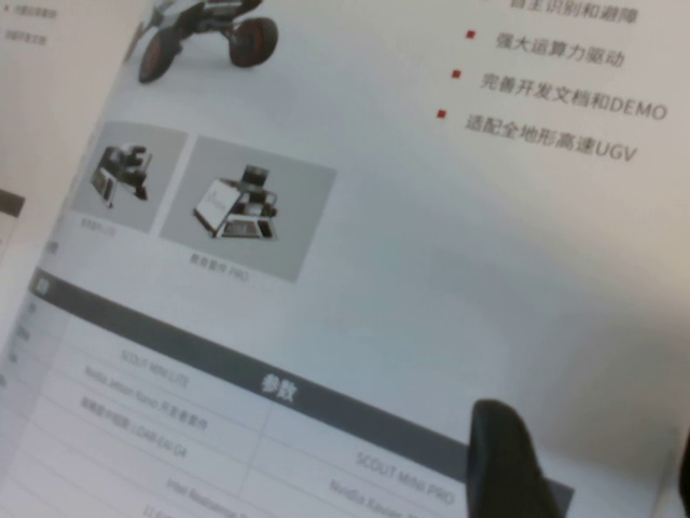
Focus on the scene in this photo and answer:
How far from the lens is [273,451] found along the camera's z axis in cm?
15.2

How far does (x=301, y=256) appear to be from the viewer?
0.530ft

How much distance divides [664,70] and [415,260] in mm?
67

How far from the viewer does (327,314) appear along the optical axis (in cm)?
15.5

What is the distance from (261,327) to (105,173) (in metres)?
0.074

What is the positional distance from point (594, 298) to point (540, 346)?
1.5 cm

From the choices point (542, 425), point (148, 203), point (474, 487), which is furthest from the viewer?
point (148, 203)

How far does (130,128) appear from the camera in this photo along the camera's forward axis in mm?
195

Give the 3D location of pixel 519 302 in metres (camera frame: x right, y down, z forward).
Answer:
(0.038, 0.006, 0.141)

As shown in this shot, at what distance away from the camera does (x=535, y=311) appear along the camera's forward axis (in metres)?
0.139

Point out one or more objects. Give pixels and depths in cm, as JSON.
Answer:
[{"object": "grey bar", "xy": [217, 362], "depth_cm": 16.3}, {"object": "page", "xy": [431, 239], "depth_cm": 15.1}]

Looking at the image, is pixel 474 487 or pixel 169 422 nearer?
pixel 474 487

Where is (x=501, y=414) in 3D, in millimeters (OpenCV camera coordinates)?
(26, 23, 106)

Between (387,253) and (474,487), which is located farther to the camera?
(387,253)

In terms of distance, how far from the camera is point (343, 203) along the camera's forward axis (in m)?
0.161

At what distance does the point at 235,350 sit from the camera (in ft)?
0.532

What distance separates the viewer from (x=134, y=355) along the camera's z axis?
174 millimetres

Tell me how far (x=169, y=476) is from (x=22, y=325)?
0.231ft
